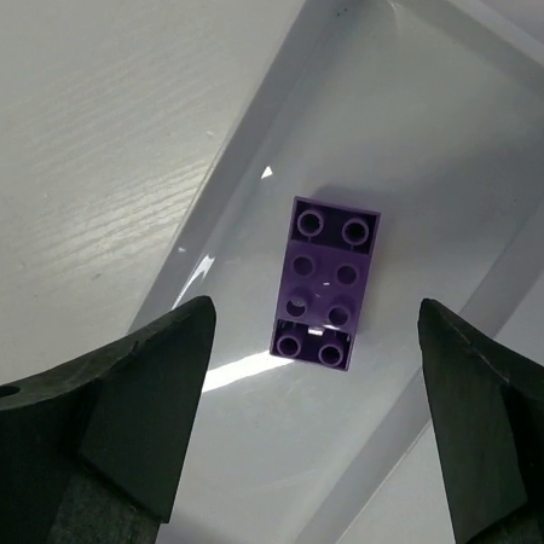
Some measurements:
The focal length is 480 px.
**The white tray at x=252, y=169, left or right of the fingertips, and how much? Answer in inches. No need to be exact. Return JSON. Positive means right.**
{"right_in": -1}

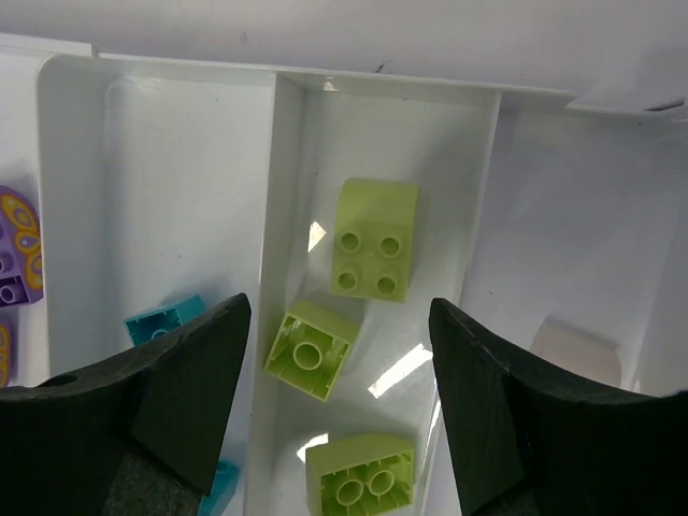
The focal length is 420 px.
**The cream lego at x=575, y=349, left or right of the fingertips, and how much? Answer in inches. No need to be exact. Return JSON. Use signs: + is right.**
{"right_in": 4}

